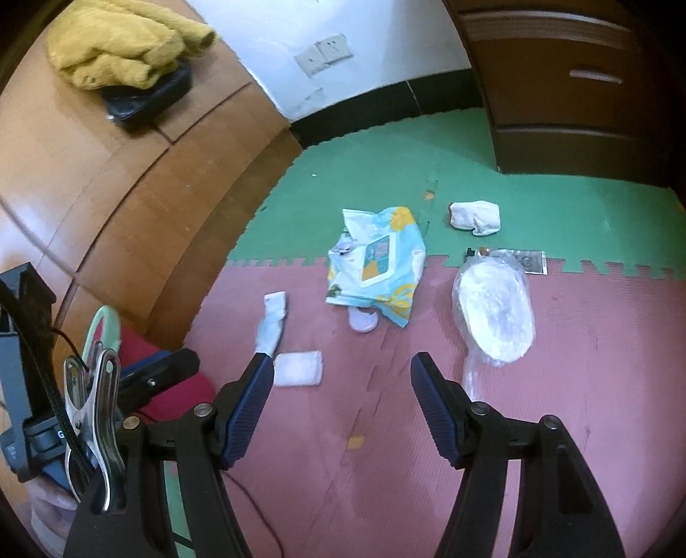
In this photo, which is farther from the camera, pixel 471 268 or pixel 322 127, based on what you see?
pixel 322 127

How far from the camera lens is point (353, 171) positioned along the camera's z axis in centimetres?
62.0

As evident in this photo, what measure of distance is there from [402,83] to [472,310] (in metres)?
0.69

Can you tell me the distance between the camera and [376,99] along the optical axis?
653 millimetres

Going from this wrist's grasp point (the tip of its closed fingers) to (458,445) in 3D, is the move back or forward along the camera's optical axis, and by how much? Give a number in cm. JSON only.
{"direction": "back", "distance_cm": 6.8}

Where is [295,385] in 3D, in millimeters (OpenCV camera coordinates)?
(-68, 139, 353)

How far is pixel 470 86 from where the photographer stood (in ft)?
1.62

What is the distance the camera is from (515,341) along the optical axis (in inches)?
8.52

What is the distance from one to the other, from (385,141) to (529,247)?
513 millimetres

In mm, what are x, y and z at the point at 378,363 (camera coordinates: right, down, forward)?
(45, 95, 320)

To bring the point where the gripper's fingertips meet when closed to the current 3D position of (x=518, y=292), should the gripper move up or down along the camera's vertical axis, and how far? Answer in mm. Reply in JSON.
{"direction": "up", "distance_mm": 32}

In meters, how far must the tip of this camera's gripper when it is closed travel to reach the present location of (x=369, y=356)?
0.21

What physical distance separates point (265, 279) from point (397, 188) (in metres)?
0.33

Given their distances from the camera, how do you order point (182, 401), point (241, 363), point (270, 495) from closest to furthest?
point (270, 495) < point (182, 401) < point (241, 363)

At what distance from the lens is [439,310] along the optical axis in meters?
0.32

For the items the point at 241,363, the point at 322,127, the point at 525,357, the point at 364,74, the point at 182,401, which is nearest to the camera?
the point at 525,357

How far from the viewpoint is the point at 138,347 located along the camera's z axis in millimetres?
310

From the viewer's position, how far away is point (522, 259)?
286 mm

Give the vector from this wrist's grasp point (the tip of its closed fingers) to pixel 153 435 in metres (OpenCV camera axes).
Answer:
(-0.063, 0.012, -0.070)

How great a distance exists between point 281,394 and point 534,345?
34.5 centimetres

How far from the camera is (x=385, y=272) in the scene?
349mm

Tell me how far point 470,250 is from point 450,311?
0.09 metres

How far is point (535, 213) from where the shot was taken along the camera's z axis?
0.31 metres

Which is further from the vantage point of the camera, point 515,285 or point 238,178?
point 238,178

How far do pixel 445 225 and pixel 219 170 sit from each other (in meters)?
0.61

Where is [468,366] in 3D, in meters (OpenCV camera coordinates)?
(0.129, 0.081, 0.240)

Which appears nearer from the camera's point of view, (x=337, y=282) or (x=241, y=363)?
(x=337, y=282)
